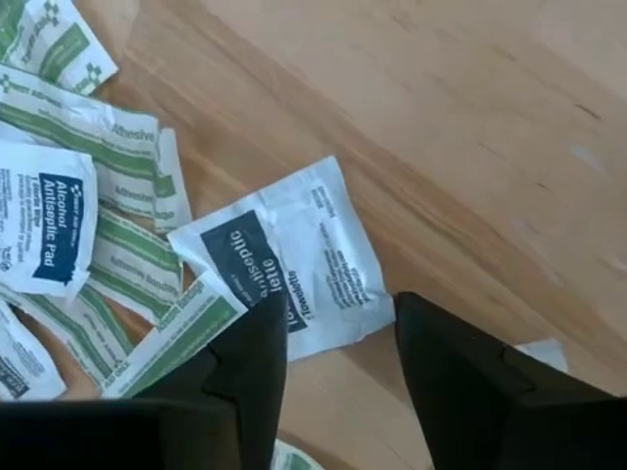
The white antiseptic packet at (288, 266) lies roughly 2 cm from the fingertips.
